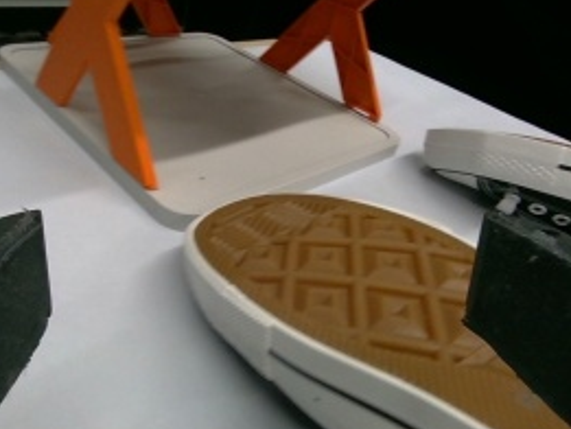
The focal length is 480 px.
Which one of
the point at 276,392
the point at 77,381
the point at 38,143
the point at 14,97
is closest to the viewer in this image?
the point at 77,381

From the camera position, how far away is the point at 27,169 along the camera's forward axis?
260mm

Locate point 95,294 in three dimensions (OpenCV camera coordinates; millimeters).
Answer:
(-85, 36, 203)

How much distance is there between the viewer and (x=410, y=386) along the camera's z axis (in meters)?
0.14

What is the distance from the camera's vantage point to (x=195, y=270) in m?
0.19

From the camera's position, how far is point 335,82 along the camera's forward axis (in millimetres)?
521

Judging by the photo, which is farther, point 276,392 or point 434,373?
point 276,392

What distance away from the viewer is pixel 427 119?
1.613ft

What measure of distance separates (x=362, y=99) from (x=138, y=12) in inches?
9.14

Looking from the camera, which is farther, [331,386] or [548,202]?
[548,202]

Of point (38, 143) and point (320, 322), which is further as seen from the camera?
point (38, 143)

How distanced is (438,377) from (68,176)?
0.22 m

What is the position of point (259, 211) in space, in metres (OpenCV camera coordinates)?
(-0.013, -0.002, 0.223)

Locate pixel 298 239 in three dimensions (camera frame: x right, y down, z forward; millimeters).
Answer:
(5, 10, 202)

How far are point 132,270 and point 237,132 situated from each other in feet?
0.52

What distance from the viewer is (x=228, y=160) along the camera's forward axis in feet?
1.02

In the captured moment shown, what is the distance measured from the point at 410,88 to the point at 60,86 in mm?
396

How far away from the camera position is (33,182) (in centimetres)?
25.2

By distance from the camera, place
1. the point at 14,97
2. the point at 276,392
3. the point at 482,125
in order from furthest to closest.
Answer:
1. the point at 482,125
2. the point at 14,97
3. the point at 276,392

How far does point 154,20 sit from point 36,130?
219 millimetres

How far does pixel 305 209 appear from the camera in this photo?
0.736ft

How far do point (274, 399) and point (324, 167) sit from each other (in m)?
0.18

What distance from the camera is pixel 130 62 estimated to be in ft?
1.32
